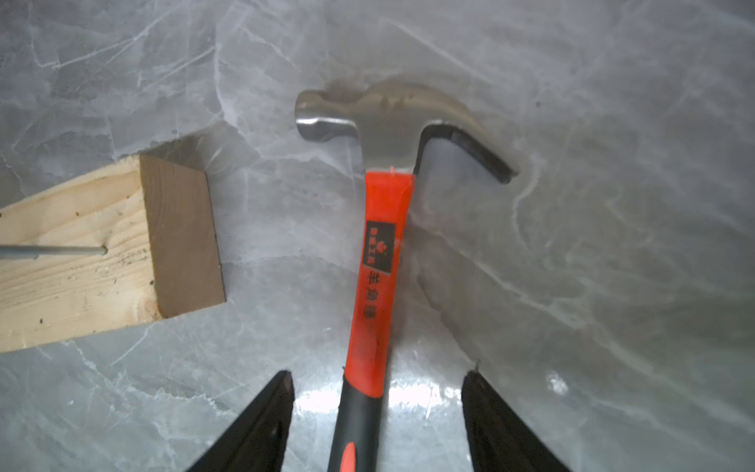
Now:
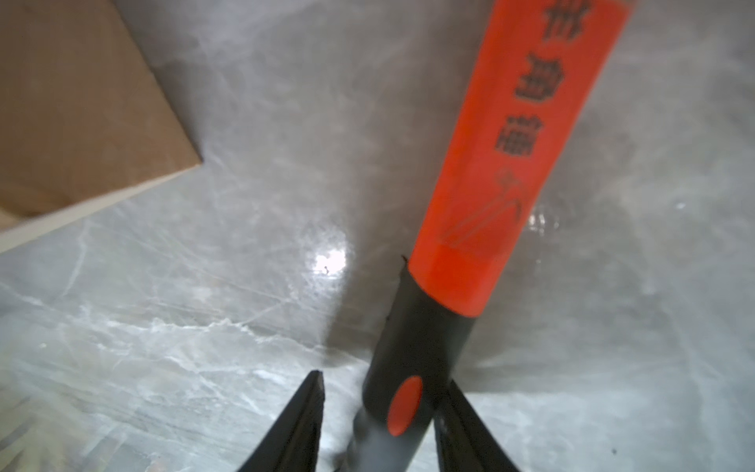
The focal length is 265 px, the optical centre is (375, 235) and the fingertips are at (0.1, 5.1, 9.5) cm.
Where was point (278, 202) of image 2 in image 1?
[253, 325]
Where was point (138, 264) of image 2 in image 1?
[170, 349]
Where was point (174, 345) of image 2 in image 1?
[162, 412]
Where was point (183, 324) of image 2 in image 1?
[176, 394]
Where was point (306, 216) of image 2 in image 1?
[264, 335]
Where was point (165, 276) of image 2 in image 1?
[181, 359]
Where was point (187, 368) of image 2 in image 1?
[162, 435]
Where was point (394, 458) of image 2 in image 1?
out of view
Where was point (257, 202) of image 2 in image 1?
[244, 324]
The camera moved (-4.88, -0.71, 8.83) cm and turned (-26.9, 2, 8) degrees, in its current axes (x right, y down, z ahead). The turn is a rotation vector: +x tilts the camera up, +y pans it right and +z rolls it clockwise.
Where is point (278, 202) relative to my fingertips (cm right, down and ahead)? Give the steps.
In image 1: (253, 325)
Lens distortion: small, but non-square pixels can throw off triangulation
Depth ≈ 7.6 cm
Right of the camera = (x - centre x) · depth / focal length = (278 - 375) · 7.6 / 265 = -2.8 cm
Down from the camera = (y - centre y) · depth / focal length = (202 - 235) · 7.6 / 265 = -0.9 cm
From the fingertips = (right, down, depth) - fingertips = (-2.8, -0.9, 7.6) - (0.1, 5.1, 9.5) = (-2.9, -6.0, -1.9) cm
Is that point where the fingertips would close? no
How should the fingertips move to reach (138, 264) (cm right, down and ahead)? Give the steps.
In image 1: (170, 349)
Lens distortion: small, but non-square pixels can throw off triangulation
Depth ≈ 9.7 cm
Right of the camera = (x - centre x) · depth / focal length = (138 - 375) · 9.7 / 265 = -8.7 cm
Down from the camera = (y - centre y) · depth / focal length = (264 - 235) · 9.7 / 265 = 1.1 cm
From the fingertips = (right, down, depth) - fingertips = (-8.7, 1.1, 9.7) - (0.1, 5.1, 9.5) = (-8.8, -4.0, 0.2) cm
Is that point where the fingertips would close? no
